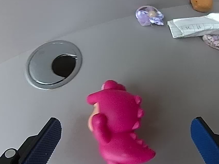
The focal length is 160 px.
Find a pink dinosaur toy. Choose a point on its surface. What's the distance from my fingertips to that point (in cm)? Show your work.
Where the fingertips would meet: pixel (126, 125), depth ≈ 13.1 cm
Pink dinosaur toy: pixel (119, 128), depth ≈ 9.2 cm
Ahead = object depth − fingertip depth = 9.2 − 13.1 = -3.9 cm
Right of the fingertips ≈ -0.4 cm
Down from the fingertips ≈ -0.8 cm
Straight-line distance = √(ahead² + right² + down²) = √((-3.9)² + (-0.4)² + (-0.8)²) = 4.0 cm
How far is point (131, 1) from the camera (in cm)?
17.3
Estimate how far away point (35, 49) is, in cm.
14.8
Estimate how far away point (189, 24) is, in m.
0.16
